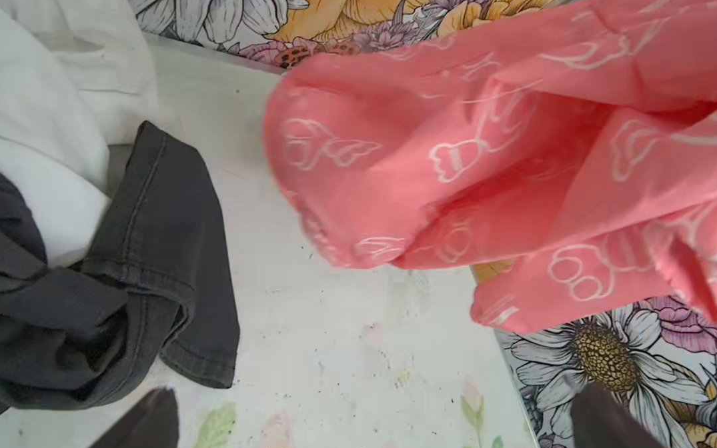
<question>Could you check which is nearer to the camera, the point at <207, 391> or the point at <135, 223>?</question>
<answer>Looking at the point at <207, 391> and the point at <135, 223>, the camera sits closer to the point at <135, 223>.</answer>
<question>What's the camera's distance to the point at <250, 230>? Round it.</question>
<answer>From where the picture was taken, the point at <250, 230> is about 52 centimetres away.</answer>
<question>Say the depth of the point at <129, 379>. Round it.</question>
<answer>The point at <129, 379> sits 28 centimetres from the camera.</answer>
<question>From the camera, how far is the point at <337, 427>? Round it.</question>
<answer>The picture puts the point at <337, 427> at a depth of 51 centimetres.</answer>
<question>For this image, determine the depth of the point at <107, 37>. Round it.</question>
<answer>The point at <107, 37> appears at a camera distance of 38 centimetres.</answer>
